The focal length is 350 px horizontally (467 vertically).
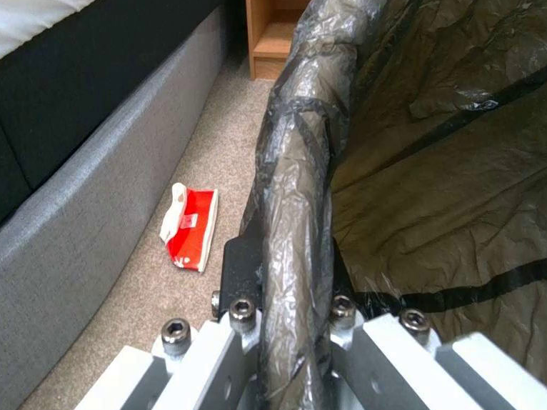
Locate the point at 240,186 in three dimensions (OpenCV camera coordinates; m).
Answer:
(-0.072, -0.030, 0.745)

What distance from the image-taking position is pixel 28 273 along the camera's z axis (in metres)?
0.417

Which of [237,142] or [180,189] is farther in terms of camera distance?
[237,142]

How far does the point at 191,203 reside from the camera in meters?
0.684

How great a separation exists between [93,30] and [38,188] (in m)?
0.189

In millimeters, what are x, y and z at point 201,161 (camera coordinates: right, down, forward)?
(-169, -75, 798)

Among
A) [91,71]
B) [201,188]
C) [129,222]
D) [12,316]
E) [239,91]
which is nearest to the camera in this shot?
[12,316]

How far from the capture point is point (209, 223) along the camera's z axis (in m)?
0.656

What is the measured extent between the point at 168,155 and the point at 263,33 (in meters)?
0.511

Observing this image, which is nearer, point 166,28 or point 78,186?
point 78,186

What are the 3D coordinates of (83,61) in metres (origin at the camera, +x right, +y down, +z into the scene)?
(-0.275, -0.156, 0.483)

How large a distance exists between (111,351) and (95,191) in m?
0.186

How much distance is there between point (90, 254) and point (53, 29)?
0.245m

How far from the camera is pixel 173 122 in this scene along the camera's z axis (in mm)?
736

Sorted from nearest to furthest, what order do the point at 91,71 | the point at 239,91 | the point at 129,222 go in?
the point at 91,71
the point at 129,222
the point at 239,91

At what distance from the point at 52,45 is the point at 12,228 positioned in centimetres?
18.3

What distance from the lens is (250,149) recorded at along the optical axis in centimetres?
82.5

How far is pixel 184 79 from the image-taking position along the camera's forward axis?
77.2cm

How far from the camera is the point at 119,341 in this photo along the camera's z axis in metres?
0.528

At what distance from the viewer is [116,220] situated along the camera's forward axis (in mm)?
567

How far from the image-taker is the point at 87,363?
1.656ft

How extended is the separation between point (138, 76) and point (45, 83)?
200mm

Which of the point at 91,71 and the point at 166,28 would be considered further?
the point at 166,28
